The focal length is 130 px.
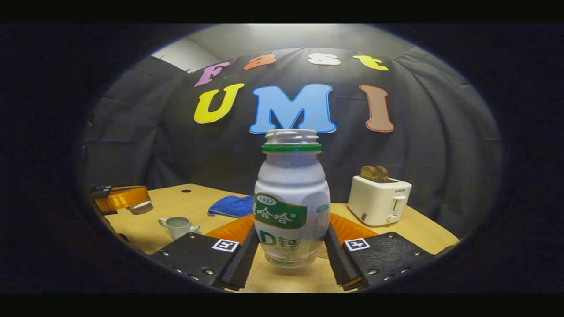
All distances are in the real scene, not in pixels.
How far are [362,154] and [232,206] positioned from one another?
547 millimetres

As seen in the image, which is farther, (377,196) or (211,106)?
(211,106)

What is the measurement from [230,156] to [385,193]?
2.066 feet

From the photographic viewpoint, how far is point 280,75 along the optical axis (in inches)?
19.09

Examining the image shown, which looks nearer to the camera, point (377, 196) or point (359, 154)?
point (377, 196)

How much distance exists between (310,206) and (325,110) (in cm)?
51.9

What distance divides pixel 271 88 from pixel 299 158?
591 mm

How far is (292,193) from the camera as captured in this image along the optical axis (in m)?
0.08

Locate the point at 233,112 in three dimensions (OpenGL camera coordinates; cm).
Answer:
(-23.6, 31.3, -55.4)

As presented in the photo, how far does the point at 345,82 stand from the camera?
43.0 centimetres

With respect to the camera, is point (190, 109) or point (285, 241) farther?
point (190, 109)

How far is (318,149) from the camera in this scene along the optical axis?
0.285 feet

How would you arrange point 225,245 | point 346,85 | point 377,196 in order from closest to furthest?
1. point 225,245
2. point 377,196
3. point 346,85

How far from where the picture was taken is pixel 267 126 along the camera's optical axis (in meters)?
0.53

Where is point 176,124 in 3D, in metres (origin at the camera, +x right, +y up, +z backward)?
(-0.690, 0.329, -0.594)

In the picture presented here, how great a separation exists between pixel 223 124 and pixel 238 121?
0.09m

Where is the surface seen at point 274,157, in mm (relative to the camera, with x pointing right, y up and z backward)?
(-5, 8, -86)

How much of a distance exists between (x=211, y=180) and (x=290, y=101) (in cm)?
59.2

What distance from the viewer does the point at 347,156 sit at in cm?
49.0

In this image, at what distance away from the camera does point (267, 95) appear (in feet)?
1.67

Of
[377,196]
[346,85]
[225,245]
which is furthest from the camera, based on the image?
[346,85]

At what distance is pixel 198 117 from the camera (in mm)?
611

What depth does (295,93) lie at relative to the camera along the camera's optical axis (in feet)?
1.59
